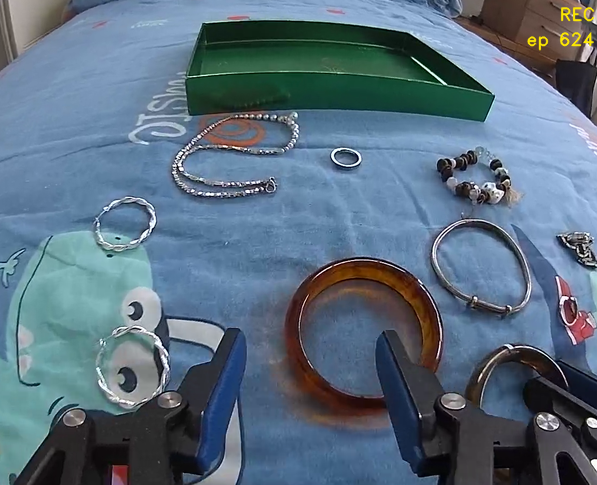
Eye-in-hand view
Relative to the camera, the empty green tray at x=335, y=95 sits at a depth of 10.4 in.
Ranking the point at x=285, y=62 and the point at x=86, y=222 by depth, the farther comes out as the point at x=285, y=62.
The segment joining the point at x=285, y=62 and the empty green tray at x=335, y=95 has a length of 5.0 in.
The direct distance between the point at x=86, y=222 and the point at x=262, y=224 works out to 4.6 in.
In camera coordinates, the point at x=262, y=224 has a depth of 7.4 in.
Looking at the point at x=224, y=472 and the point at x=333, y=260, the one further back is the point at x=333, y=260.
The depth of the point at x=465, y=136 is 10.8 in.
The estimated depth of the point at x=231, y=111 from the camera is 10.1 in.
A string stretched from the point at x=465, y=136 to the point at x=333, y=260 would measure 8.0 in.
